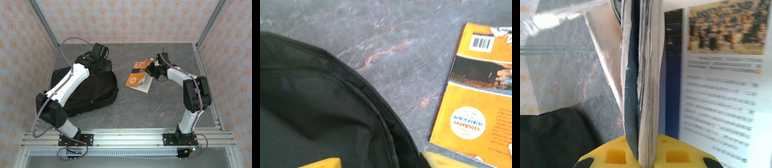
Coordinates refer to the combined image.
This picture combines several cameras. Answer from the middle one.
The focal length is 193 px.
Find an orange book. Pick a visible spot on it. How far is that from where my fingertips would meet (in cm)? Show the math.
Where the fingertips would meet: pixel (379, 162), depth ≈ 9.4 cm
Orange book: pixel (487, 115), depth ≈ 28.8 cm
Ahead = object depth - fingertip depth = 28.8 - 9.4 = 19.4 cm
Right of the fingertips ≈ 16.5 cm
Down from the fingertips ≈ 0.2 cm
Straight-line distance = sqrt(ahead^2 + right^2 + down^2) = sqrt(19.4^2 + 16.5^2 + 0.2^2) = 25.5 cm
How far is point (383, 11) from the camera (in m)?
0.328
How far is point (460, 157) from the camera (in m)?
0.294
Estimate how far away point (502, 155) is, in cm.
26.9
